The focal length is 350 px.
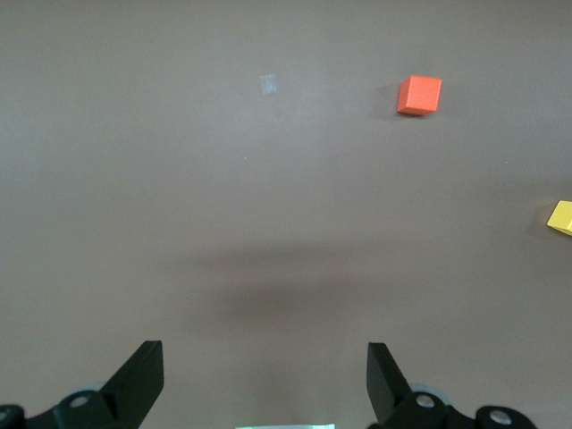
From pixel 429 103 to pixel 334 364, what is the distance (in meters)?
0.494

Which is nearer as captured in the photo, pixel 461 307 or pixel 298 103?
pixel 298 103

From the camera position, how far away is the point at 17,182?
59.9 cm

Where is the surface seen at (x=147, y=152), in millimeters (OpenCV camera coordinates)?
(-244, -114, 594)

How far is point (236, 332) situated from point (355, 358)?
0.232 metres

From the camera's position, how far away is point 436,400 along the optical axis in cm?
10.2

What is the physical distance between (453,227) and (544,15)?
37.3cm

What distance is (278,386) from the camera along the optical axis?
26.32 inches

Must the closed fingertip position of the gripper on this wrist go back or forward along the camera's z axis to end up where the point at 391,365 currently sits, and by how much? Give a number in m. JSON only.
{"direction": "back", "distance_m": 0.039}

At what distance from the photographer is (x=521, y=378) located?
0.671 metres

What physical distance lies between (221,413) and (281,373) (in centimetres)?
14.7

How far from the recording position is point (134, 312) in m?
0.641

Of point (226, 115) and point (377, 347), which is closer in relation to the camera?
point (377, 347)

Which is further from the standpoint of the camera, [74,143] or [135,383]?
[74,143]

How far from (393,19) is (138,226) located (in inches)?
22.00

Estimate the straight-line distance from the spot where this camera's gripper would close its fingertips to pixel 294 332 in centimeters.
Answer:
51.0

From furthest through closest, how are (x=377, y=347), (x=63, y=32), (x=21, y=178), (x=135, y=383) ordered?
1. (x=21, y=178)
2. (x=63, y=32)
3. (x=377, y=347)
4. (x=135, y=383)

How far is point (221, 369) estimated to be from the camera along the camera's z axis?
26.05 inches

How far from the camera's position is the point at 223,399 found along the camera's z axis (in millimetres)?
672

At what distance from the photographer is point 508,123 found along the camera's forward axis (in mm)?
592

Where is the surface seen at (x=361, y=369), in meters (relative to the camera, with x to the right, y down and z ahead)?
(0.140, 0.291, 0.664)

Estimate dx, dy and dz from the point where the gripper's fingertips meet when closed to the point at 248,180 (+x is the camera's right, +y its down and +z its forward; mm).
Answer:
(-61, -127, 439)

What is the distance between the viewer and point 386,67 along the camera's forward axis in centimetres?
57.4

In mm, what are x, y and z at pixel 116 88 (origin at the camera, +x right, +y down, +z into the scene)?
(-288, -218, 576)

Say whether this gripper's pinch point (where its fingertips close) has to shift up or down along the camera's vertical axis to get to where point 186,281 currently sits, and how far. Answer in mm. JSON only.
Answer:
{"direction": "down", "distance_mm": 54}

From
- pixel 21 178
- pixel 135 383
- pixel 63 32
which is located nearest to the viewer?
pixel 135 383

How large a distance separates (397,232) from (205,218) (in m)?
0.344
